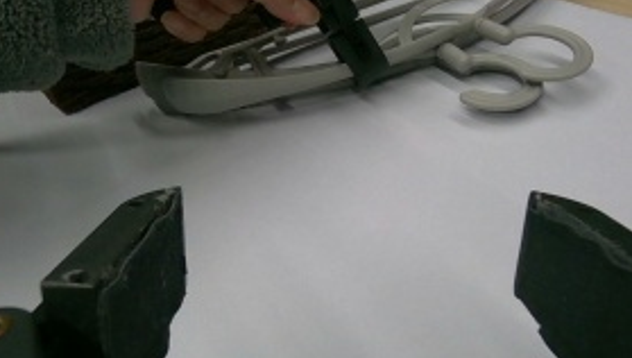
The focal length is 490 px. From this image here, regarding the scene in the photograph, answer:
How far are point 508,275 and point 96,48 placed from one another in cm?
25.3

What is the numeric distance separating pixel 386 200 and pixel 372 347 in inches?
3.60

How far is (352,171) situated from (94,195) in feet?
0.543

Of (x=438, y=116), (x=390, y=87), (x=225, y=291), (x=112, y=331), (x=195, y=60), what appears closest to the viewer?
(x=112, y=331)

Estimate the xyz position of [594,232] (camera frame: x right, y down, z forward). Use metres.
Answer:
(0.045, 0.009, 0.080)

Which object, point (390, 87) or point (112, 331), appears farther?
point (390, 87)

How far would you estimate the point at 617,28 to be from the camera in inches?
15.53

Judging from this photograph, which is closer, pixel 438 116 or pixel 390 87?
pixel 438 116

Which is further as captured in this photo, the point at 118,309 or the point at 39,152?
the point at 39,152

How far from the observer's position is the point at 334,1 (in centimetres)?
29.6

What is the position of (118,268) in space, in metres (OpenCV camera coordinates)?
(-0.028, 0.013, 0.068)

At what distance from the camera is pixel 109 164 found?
0.336 metres

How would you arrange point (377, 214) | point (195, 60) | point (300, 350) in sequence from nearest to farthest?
point (300, 350) → point (377, 214) → point (195, 60)

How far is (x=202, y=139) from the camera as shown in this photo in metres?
0.347

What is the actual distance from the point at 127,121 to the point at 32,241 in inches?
4.87

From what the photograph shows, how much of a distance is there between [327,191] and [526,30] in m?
0.211

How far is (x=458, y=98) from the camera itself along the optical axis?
34.6 centimetres

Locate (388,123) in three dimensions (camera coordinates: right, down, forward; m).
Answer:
(0.049, -0.037, 0.334)

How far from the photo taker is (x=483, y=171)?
287mm

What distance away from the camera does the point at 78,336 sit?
0.213 ft

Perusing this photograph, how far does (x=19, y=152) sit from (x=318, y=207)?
0.238 metres

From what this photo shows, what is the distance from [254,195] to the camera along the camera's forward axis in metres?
0.295

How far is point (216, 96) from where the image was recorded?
35.5 cm
